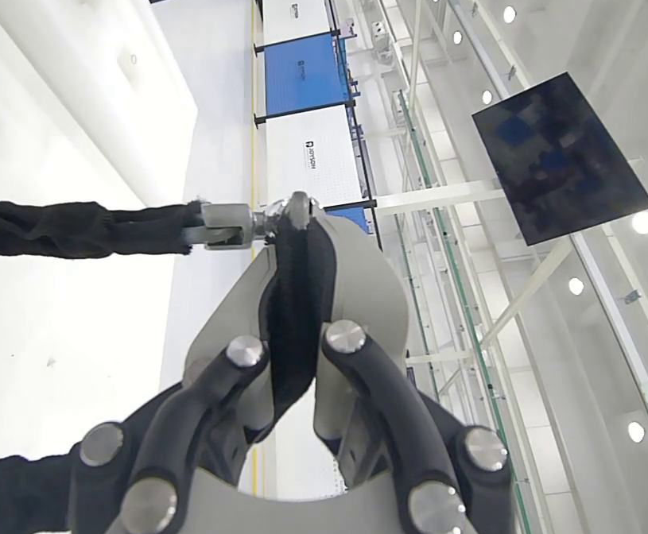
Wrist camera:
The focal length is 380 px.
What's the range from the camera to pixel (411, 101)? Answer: Maybe 5.23 meters.
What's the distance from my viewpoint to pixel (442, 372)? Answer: Somewhere near 5.23 meters.
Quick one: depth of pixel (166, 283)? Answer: The depth is 0.54 meters.
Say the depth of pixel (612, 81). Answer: The depth is 3.85 meters.
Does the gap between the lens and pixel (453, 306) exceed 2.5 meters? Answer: Yes
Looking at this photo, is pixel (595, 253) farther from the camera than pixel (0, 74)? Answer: Yes
